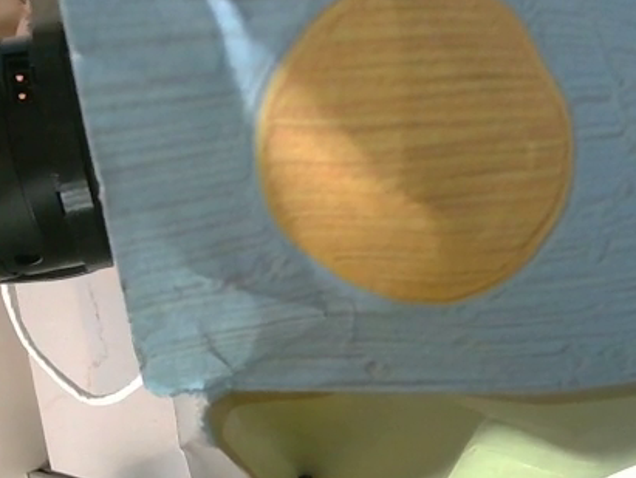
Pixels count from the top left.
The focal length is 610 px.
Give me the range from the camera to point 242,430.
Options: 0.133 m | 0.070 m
0.070 m

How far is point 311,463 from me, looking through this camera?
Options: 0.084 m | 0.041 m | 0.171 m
0.084 m

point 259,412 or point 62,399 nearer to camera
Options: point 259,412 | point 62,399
point 259,412

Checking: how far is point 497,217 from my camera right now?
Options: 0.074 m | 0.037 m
0.074 m

